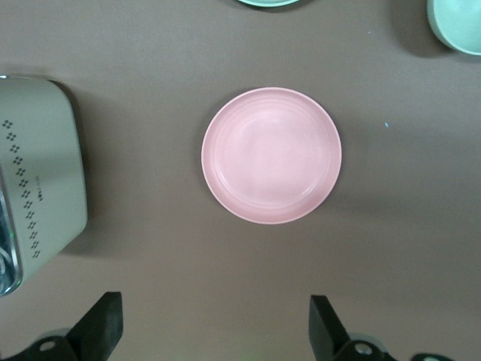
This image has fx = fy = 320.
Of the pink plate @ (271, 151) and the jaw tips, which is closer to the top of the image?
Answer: The pink plate @ (271, 151) is closer to the top edge than the jaw tips.
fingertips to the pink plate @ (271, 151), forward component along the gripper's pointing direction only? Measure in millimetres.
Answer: 316 millimetres along the approach axis.
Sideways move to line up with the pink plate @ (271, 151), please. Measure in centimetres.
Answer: Best guess: 6.1 centimetres right.
